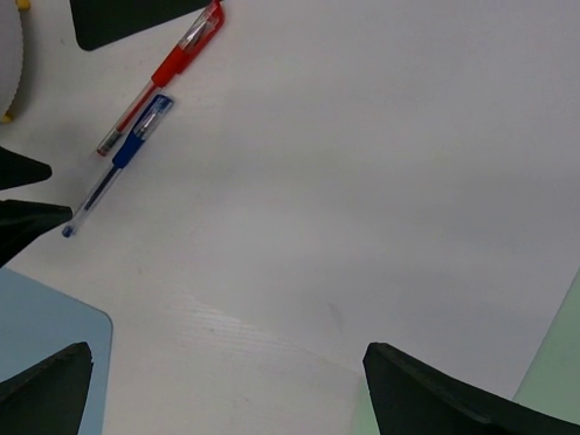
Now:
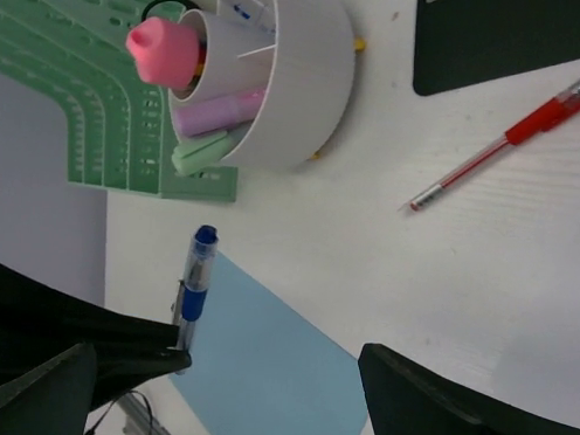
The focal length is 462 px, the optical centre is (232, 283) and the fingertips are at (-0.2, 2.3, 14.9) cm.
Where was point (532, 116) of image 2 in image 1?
[166, 62]
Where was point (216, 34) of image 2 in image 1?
out of view
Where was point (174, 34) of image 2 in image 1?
out of view
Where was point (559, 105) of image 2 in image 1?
[182, 52]
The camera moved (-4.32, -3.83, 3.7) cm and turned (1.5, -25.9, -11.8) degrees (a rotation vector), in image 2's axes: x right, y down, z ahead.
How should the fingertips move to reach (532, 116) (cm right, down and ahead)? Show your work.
In image 1: (166, 62)
Lens distortion: small
With the camera's turn undone = (166, 62) rotated by (-1.5, 25.9, 11.8) degrees = (427, 77)
Shift in x = 427 - 532 = -105 px
Pixels from centre = 427 - 232 = 195 px
Depth = (focal length * move right - pixels from centre * move ahead) / shift = (462 * (-4.32) - 195 * 3.7) / (-105) = (-1995.84 - 721.5) / (-105) = -2717.34 / (-105) = 25.9 cm
Right of the camera: about 17.1 cm
Down from the camera: about -9.5 cm
From the fingertips = (right, down, depth) - fingertips = (17.1, -9.5, 25.9) - (-0.2, 2.3, 14.9) = (17.3, -11.8, 11.0) cm
Between the fingers? no
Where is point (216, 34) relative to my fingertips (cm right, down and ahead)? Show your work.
In image 1: out of view, so can't triangulate
Depth: about 31.2 cm
Right of the camera: about -1.1 cm
Down from the camera: about -17.0 cm
From the fingertips = (right, down, depth) - fingertips = (-1.1, -17.0, 31.2) - (-0.2, 2.3, 14.9) = (-0.9, -19.3, 16.3) cm
Between the fingers? no
